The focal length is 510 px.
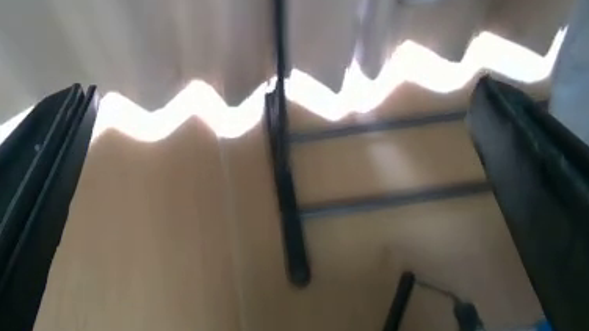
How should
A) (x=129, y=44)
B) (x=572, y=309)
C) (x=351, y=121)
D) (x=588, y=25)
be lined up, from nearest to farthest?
(x=572, y=309) → (x=588, y=25) → (x=129, y=44) → (x=351, y=121)

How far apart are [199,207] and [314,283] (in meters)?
0.263

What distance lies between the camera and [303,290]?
935mm

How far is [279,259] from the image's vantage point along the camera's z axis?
959mm

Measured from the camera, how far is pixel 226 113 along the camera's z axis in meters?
1.094

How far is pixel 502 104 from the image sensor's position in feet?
0.526

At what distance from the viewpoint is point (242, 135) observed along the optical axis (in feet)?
3.520

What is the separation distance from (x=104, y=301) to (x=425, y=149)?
0.678m

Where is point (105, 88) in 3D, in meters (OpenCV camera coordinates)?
(-0.383, -0.155, 1.003)

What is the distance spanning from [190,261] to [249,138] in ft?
0.908

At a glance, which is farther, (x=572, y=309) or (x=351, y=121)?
(x=351, y=121)

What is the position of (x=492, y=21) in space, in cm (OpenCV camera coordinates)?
(37.8, -27.8, 100.3)

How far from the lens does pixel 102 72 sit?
962 millimetres

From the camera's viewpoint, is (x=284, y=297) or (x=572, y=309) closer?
(x=572, y=309)

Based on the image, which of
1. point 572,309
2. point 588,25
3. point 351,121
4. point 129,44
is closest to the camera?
point 572,309

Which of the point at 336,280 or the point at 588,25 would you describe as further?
the point at 336,280

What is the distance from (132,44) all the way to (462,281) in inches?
27.96

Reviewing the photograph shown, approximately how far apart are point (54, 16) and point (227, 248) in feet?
1.695

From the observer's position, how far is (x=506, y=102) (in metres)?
0.160

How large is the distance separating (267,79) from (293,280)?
1.381ft

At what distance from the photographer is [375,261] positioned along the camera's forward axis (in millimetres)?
955

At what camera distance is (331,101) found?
1.096 metres

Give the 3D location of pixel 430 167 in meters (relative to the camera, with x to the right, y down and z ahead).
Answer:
(0.261, 0.001, 1.034)
